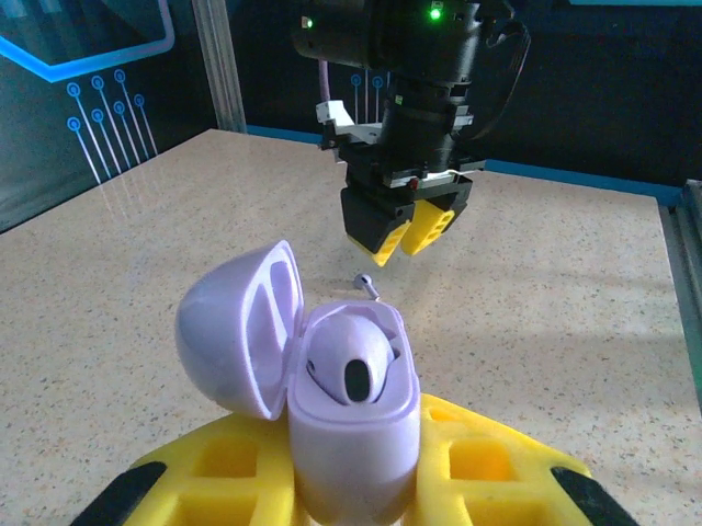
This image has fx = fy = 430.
**Question:** Which is the closer of the two, point column 249, row 57 or point column 676, row 467?
**Answer:** Point column 676, row 467

**Question:** Which is the closer of the two, point column 148, row 21 or point column 17, row 134?
**Answer:** Point column 17, row 134

**Question:** Which is the closer of the two, point column 157, row 408 or point column 565, row 458?
**Answer:** Point column 565, row 458

**Question:** From where this photo was taken, how far away is point column 77, row 20 (cm)? Round it.
**Answer:** Approx. 54cm

